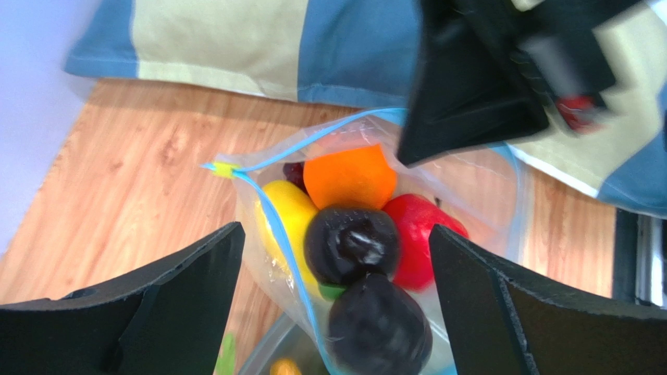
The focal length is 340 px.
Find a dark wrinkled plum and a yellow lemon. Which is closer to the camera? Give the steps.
Dark wrinkled plum: at (381, 336), depth ≈ 17.4 cm
Yellow lemon: at (293, 203), depth ≈ 26.8 cm
Compare the depths: 17.4 < 26.8
Closer to the camera: dark wrinkled plum
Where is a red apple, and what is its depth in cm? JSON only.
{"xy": [415, 214], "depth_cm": 25.3}
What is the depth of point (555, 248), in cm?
38.6
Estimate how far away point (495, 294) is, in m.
0.09
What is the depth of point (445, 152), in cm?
18.0
